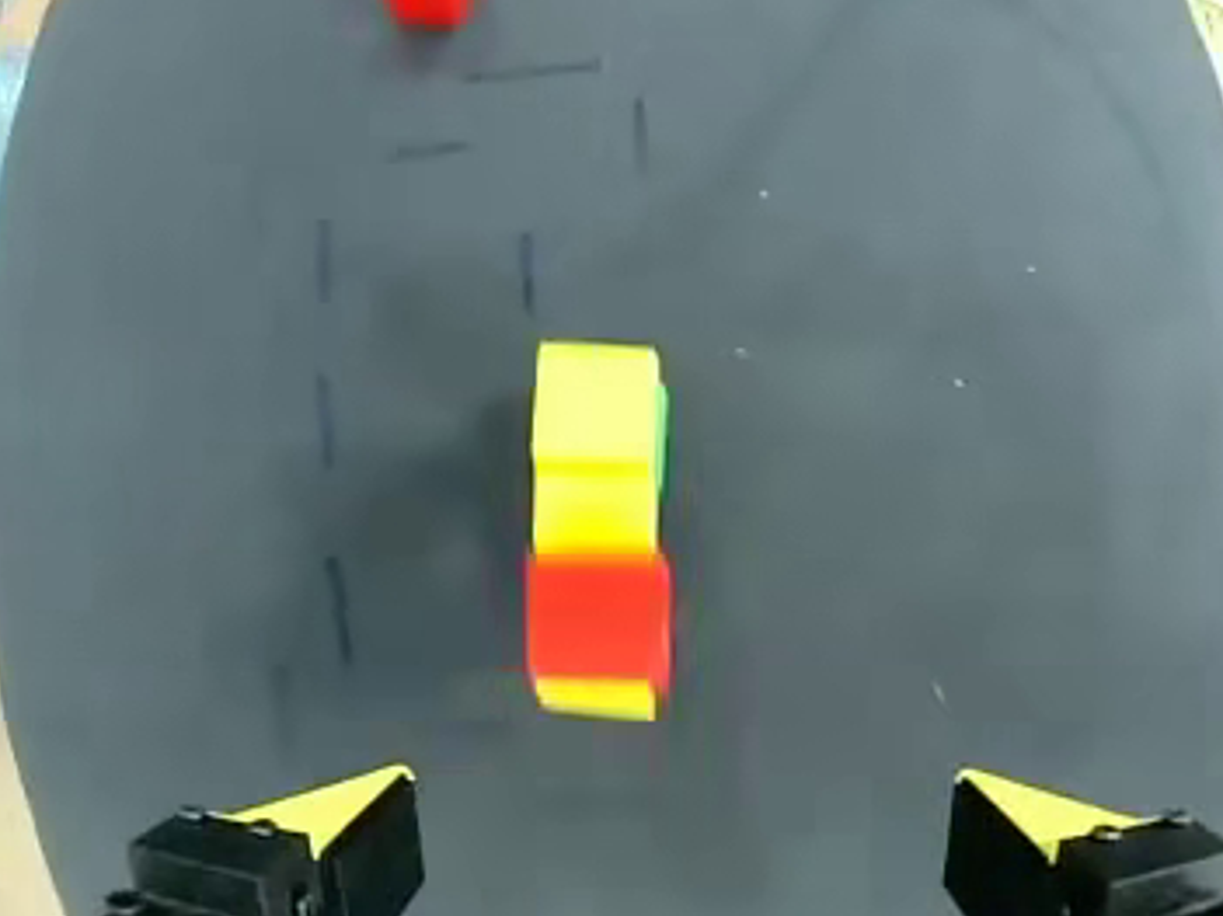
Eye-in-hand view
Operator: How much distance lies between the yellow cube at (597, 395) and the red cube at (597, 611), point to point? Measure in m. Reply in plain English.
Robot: The actual distance between the yellow cube at (597, 395) and the red cube at (597, 611) is close to 0.057 meters.
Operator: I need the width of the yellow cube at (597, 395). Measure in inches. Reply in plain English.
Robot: The physical width of the yellow cube at (597, 395) comes out to 1.2 inches.
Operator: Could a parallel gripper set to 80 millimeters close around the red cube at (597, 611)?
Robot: yep
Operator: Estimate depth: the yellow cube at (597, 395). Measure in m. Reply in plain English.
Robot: Seen from the camera, the yellow cube at (597, 395) lies at a depth of 0.182 meters.
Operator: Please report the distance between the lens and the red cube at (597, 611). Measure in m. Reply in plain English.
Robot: The z-distance from the camera to the red cube at (597, 611) is 0.157 meters.
